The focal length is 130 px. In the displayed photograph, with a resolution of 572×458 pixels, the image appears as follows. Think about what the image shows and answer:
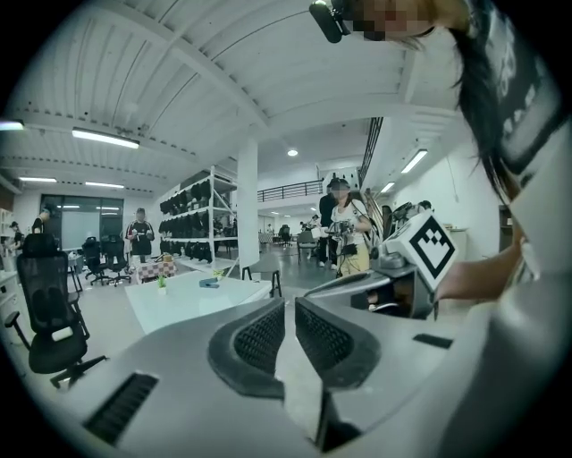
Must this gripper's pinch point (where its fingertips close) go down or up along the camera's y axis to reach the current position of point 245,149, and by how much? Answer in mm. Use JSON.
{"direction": "up", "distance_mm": 1387}

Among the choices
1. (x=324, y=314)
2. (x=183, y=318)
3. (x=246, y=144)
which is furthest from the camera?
(x=246, y=144)

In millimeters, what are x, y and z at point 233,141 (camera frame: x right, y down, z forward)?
(-1089, -1790, 2347)

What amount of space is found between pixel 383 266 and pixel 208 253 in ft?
6.138

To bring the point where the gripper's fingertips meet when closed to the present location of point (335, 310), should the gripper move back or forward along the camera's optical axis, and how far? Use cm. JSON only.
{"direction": "back", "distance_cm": 3.6}

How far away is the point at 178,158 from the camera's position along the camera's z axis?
2.227 meters

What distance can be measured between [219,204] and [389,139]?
338.4cm

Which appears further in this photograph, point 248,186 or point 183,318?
point 248,186

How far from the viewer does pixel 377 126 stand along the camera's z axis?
2443 mm

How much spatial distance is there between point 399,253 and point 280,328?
151 millimetres

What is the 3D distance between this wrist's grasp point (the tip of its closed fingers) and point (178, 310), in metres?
0.674

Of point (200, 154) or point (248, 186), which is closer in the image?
point (248, 186)

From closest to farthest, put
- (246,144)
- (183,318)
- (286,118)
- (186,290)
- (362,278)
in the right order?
(362,278), (183,318), (186,290), (286,118), (246,144)

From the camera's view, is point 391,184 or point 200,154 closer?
point 200,154

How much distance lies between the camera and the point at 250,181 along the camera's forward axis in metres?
2.024

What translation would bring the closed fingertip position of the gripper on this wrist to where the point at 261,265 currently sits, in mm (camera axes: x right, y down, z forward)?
(-376, 451, 1749)

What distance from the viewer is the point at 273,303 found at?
92mm

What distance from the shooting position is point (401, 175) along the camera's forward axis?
3.600 metres

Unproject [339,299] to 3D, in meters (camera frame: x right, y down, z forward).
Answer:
(0.059, 0.079, 0.137)

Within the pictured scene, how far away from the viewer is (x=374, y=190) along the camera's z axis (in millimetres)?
4800

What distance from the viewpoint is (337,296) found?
0.139m

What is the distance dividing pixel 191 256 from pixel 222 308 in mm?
1642

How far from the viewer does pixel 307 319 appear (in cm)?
8.6

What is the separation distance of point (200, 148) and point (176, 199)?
1.270 m

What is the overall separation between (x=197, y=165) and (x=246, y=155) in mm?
1727

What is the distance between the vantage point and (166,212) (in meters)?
2.235

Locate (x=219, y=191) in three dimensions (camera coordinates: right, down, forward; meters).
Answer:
(-1.235, -0.691, 2.253)
